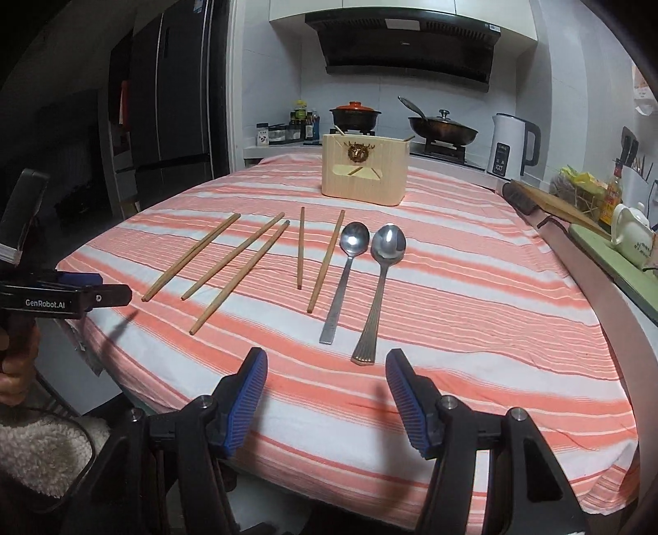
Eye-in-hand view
the pan at <442, 129> depth value	73.6 cm
the dark fridge at <172, 107> depth value	82.5 cm
the white kettle at <514, 144> depth value	52.9 cm
the striped tablecloth at <473, 313> depth value	19.1 cm
the surface at <513, 225> depth value	36.3 cm
the wooden utensil holder at <364, 170> depth value	39.9 cm
the pot at <354, 116> distance from lens	87.8 cm
sensor-to-surface at <430, 136> distance	80.5 cm
